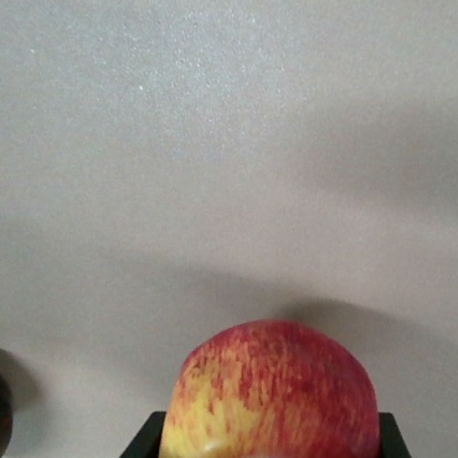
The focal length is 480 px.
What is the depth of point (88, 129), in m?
0.182
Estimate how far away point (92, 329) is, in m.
0.210
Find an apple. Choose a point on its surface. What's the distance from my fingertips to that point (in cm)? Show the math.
Where the fingertips would meet: pixel (271, 450), depth ~ 16.4 cm
Apple: pixel (271, 442), depth ~ 11.6 cm
Forward = object depth - fingertip depth = 11.6 - 16.4 = -4.8 cm
Right of the fingertips ~ 0.3 cm
Down from the fingertips ~ -2.0 cm
Straight-line distance = sqrt(forward**2 + right**2 + down**2) = sqrt((-4.8)**2 + 0.3**2 + (-2.0)**2) = 5.2 cm
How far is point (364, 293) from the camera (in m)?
0.188
